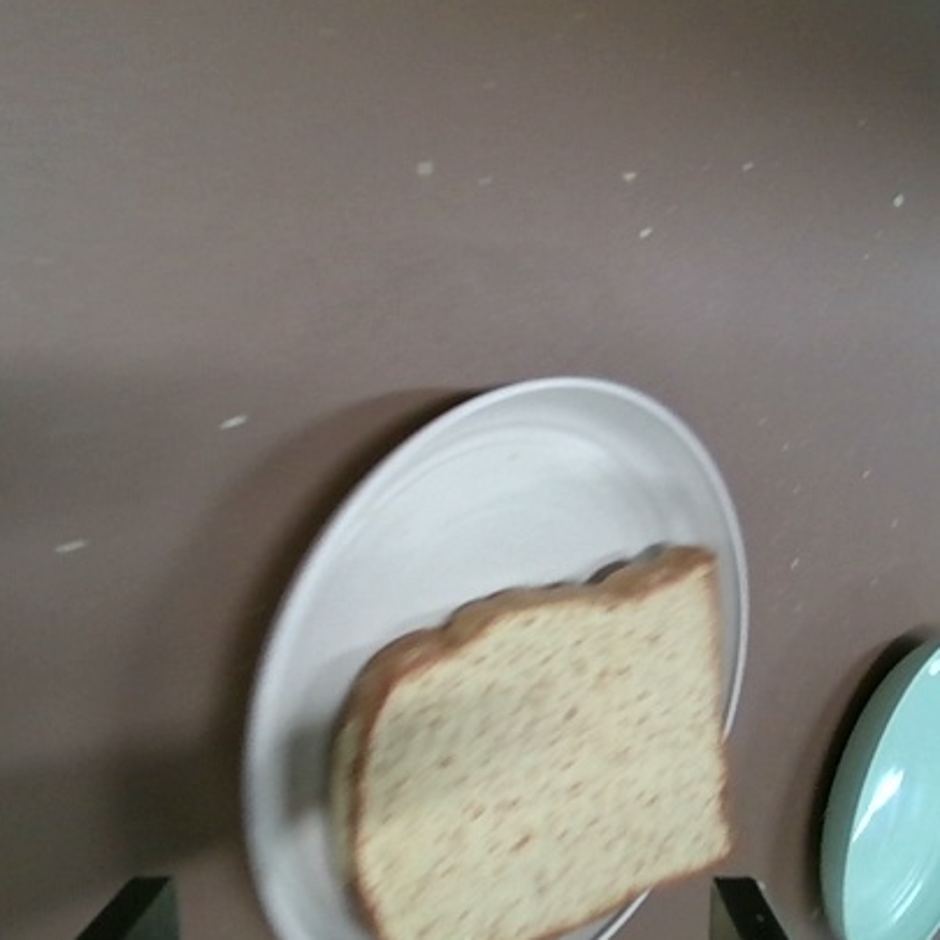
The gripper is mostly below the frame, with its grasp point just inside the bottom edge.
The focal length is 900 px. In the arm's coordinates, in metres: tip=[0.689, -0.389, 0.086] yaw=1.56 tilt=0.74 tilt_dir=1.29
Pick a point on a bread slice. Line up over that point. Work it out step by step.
Bread slice: pixel (530, 748)
Going straight down, the gripper lands at: (253, 750)
Gap right in the picture ≈ 0.083 m
Gap up in the picture ≈ -0.025 m
Picture right, in the arm's axes = (cos(yaw), sin(yaw)) = (cos(1.56), sin(1.56)) = (0.011, 1.000)
Picture up, in the arm's axes = (-sin(yaw), cos(yaw)) = (-1.000, 0.011)
Move = gap right * picture right + gap up * picture up = 0.083 * (0.011, 1.000) + (-0.025) * (-1.000, 0.011) = (0.026, 0.083) m
Target = tip + move = (0.689, -0.389) + (0.026, 0.083) = (0.715, -0.306) m
Length of the move = sqrt(0.026^2 + 0.083^2) = 0.087 m
Lined up to begin with (within 0.02 m)? 0.087 >= 0.02, so no
